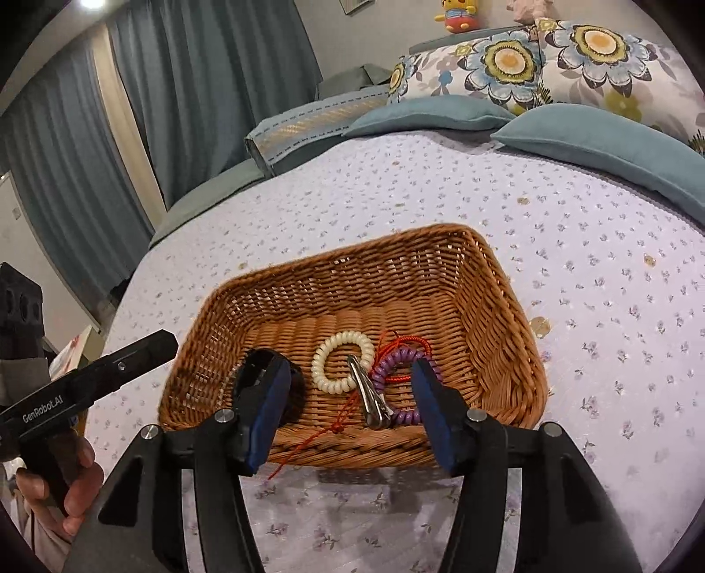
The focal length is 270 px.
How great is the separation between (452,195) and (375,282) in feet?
0.915

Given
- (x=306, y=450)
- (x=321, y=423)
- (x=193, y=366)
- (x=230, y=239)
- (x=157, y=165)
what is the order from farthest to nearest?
(x=157, y=165), (x=230, y=239), (x=193, y=366), (x=321, y=423), (x=306, y=450)

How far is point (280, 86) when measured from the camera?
5.563 feet

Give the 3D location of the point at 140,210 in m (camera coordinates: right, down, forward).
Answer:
(-1.626, -0.646, 1.556)

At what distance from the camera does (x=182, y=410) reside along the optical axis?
195 mm

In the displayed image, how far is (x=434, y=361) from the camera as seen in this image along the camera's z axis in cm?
19.4

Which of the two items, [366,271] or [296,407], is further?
[366,271]

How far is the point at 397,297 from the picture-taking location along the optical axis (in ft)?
0.848

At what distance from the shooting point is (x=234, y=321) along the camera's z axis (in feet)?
0.956

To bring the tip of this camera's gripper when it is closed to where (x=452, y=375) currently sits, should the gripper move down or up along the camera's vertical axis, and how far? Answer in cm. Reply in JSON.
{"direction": "down", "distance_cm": 2.3}

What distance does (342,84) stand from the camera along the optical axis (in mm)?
1448

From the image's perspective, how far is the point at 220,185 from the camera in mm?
1365

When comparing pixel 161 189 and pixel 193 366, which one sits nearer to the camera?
pixel 193 366

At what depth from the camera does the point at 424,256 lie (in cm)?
24.3

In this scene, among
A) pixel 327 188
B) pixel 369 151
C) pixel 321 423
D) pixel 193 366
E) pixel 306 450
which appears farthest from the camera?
pixel 369 151

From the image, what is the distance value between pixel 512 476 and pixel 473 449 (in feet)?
0.389

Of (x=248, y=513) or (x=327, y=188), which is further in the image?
(x=327, y=188)

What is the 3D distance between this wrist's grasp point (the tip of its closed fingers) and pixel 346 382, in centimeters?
6.7

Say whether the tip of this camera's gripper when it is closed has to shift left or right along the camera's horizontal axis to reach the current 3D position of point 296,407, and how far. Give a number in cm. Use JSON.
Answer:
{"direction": "left", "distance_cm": 4.4}

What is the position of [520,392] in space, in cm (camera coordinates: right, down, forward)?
(8.8, 5.1, 11.4)

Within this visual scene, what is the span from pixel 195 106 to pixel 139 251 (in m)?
1.246

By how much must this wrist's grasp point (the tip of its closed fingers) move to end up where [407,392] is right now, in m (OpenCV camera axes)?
(0.039, 0.033, 0.053)

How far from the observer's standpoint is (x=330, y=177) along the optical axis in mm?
676

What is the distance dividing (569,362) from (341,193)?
518 millimetres

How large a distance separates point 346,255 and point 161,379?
0.946 ft

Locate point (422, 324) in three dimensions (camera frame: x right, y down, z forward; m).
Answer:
(0.062, 0.026, 0.227)

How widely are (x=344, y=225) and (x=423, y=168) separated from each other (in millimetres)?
262
